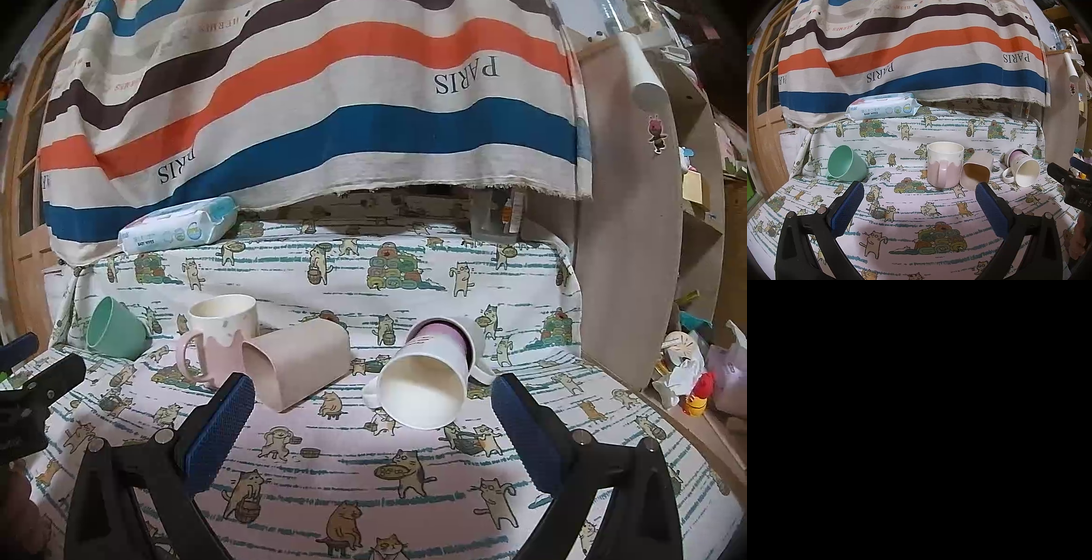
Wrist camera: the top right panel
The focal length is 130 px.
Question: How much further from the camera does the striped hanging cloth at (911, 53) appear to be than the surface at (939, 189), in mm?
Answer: around 65 mm

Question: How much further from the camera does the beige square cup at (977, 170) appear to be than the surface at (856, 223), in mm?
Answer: around 117 mm

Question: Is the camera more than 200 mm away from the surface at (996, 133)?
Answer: yes

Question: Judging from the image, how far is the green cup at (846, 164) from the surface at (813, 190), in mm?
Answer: around 129 mm

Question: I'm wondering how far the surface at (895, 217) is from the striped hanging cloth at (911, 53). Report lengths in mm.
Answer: around 443 mm

